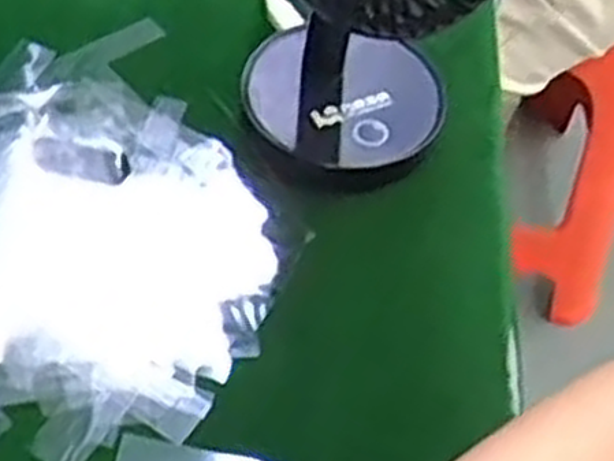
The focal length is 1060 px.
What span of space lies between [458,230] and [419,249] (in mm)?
20

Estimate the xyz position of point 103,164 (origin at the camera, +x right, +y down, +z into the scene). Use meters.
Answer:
(-0.092, -0.030, 0.473)

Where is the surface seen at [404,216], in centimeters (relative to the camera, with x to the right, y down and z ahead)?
(4.2, -0.6, 47.3)

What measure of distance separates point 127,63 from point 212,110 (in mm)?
52

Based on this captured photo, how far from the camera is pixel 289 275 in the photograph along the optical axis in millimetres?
459

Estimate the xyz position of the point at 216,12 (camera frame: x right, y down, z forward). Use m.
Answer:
(-0.047, -0.113, 0.545)

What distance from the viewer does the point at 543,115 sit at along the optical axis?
1.981m

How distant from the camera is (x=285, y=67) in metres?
0.486

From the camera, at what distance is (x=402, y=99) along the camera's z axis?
48.2 centimetres

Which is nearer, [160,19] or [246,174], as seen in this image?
[246,174]

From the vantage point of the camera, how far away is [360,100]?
48.9cm

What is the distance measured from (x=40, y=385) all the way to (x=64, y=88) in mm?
160

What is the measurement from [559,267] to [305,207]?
1317mm

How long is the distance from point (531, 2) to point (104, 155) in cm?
63.8

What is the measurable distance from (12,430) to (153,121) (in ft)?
0.552

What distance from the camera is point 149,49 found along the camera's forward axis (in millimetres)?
522

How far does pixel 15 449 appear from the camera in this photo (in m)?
0.385

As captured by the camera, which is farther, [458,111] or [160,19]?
[160,19]

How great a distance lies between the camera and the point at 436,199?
474 mm

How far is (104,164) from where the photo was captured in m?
0.473
